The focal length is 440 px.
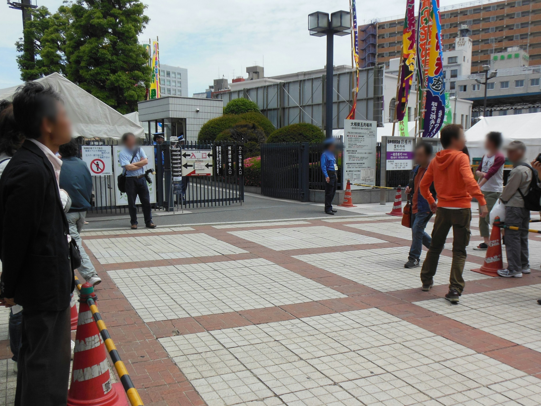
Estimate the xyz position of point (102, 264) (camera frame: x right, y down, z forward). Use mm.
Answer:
(-2482, 916, 6499)

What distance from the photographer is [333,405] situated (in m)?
2.99

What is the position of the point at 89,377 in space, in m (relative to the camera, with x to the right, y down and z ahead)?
(-1.11, 1.07, 2.69)

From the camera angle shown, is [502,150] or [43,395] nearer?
[43,395]

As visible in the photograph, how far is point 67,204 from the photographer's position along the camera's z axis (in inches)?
124

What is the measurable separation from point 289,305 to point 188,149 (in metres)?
8.38

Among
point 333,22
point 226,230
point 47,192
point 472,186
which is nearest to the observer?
point 47,192

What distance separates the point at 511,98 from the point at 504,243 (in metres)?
38.8

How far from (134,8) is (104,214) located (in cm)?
1591

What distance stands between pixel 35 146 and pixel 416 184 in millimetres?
5473

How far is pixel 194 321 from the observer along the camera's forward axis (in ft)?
14.6

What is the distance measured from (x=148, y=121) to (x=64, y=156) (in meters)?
22.1

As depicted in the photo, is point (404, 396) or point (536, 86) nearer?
point (404, 396)

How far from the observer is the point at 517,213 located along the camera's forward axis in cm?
625

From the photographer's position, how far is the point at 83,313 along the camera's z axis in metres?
2.73

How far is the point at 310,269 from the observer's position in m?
6.50

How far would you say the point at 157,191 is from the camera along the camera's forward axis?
12265 mm

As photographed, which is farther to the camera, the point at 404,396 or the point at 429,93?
the point at 429,93

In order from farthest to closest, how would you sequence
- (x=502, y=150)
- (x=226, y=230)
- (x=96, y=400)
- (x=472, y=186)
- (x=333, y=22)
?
(x=333, y=22), (x=226, y=230), (x=502, y=150), (x=472, y=186), (x=96, y=400)

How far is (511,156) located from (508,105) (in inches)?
1750

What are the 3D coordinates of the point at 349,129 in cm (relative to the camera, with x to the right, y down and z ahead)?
(261, -242, 1469)

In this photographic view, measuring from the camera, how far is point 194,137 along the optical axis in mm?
25129

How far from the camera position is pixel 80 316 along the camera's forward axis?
9.00 ft
